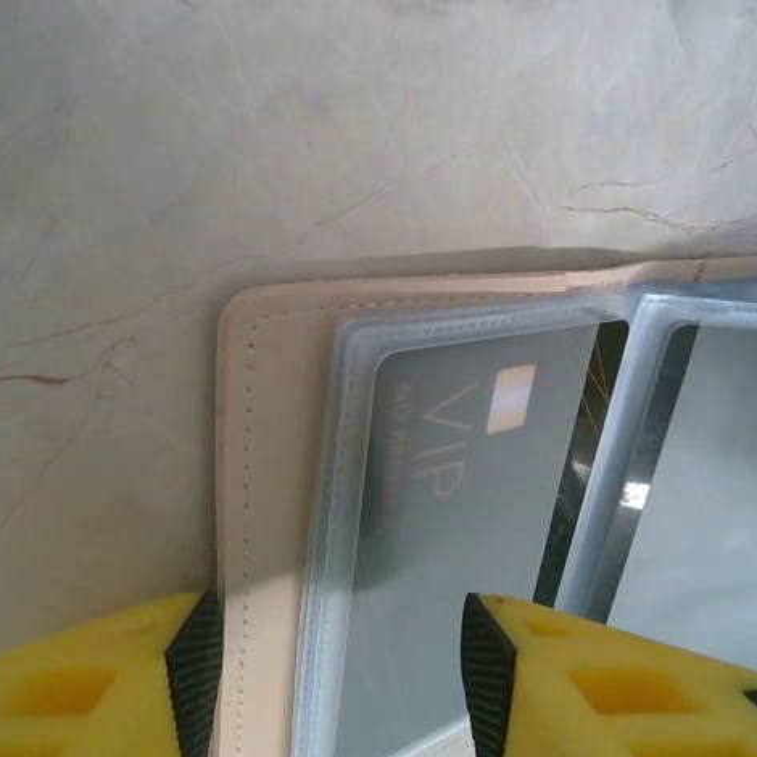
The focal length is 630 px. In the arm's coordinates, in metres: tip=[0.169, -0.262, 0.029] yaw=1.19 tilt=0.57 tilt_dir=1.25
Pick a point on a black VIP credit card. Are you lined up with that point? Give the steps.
Black VIP credit card: at (474, 466)
Where the gripper would land: (313, 594)
Gap right in the picture ≈ 0.029 m
Gap up in the picture ≈ 0.017 m
Picture right, in the arm's axes = (cos(yaw), sin(yaw)) = (cos(1.19), sin(1.19)) = (0.372, 0.928)
Picture up, in the arm's axes = (-sin(yaw), cos(yaw)) = (-0.928, 0.372)
Move = gap right · picture right + gap up · picture up = 0.029 · (0.372, 0.928) + 0.017 · (-0.928, 0.372) = (-0.005, 0.033) m
Goal = tip + move = (0.169, -0.262) + (-0.005, 0.033) = (0.164, -0.229) m
Length of the move = √((-0.005)² + 0.033²) = 0.033 m
Lined up (within 0.02 m)? 0.033 ≥ 0.02, so no
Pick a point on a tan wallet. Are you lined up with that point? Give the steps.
Tan wallet: at (253, 482)
Where the gripper would land: (313, 594)
Gap right in the picture ≈ -0.006 m
Gap up in the picture ≈ 0.020 m
Picture right, in the arm's axes = (cos(yaw), sin(yaw)) = (cos(1.19), sin(1.19)) = (0.372, 0.928)
Picture up, in the arm's axes = (-sin(yaw), cos(yaw)) = (-0.928, 0.372)
Move = gap right · picture right + gap up · picture up = -0.006 · (0.372, 0.928) + 0.020 · (-0.928, 0.372) = (-0.021, 0.002) m
Goal = tip + move = (0.169, -0.262) + (-0.021, 0.002) = (0.148, -0.260) m
Length of the move = √((-0.021)² + 0.002²) = 0.021 m
Lined up (within 0.02 m)? 0.021 ≥ 0.02, so no
